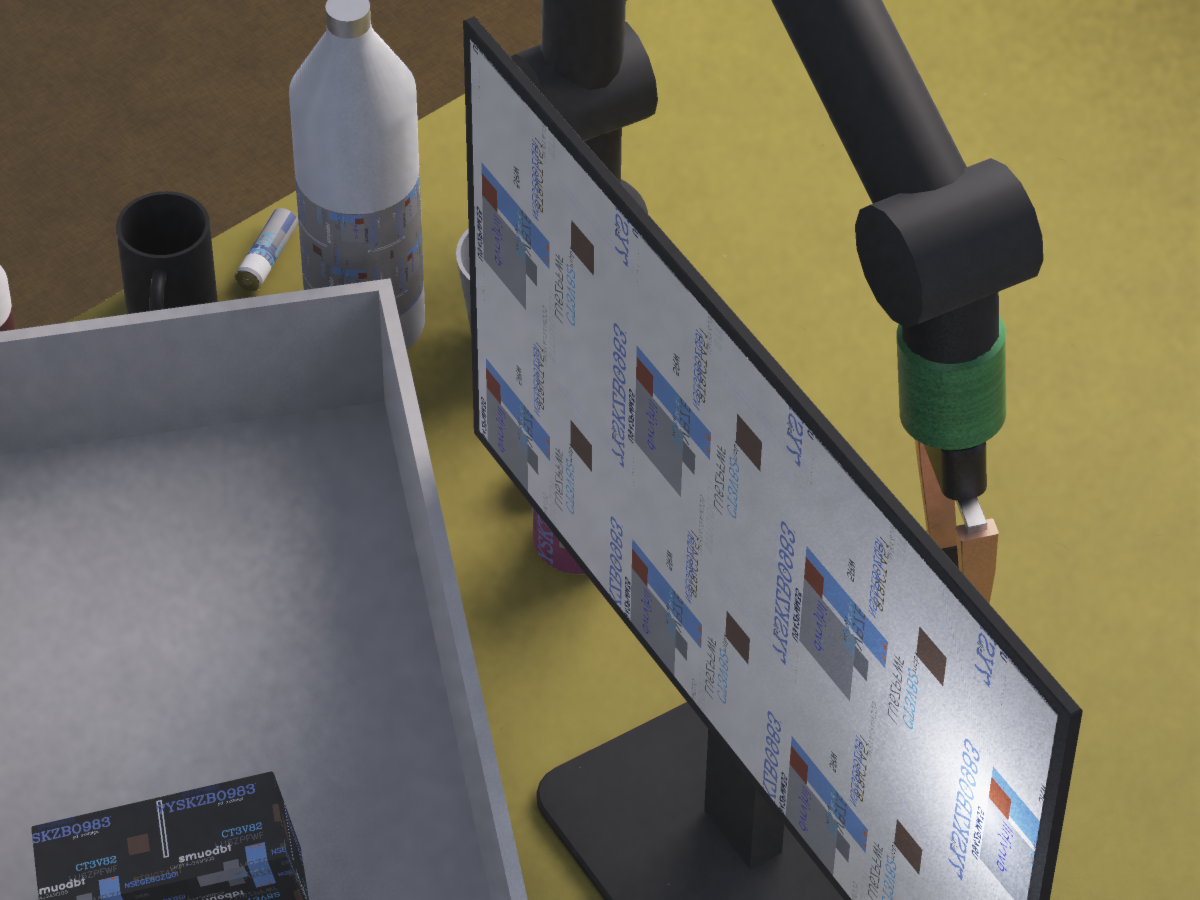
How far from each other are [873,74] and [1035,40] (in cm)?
80.4

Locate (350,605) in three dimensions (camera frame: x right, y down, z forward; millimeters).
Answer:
(-172, 107, 2604)

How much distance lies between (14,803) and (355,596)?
0.28 metres

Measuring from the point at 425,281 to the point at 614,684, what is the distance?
1.316ft

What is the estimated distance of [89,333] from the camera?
8.578 feet

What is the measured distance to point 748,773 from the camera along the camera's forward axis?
2.36 metres

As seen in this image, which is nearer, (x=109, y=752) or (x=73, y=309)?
(x=109, y=752)

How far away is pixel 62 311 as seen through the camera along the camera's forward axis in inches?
151.27

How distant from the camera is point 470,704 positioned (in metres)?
2.40

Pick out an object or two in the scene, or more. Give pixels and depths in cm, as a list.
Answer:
- bottle (358,164): 260.1 cm
- battery (266,249): 280.2 cm

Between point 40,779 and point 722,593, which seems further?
point 40,779

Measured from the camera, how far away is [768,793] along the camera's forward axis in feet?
7.68

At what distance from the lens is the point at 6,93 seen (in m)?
4.05

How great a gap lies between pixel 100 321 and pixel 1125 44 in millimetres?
878

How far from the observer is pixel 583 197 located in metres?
2.21

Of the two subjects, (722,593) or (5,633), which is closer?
(722,593)

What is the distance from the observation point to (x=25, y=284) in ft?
12.69

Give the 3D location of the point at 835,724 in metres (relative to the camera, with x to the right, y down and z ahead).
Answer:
(0.138, 0.160, 2.202)
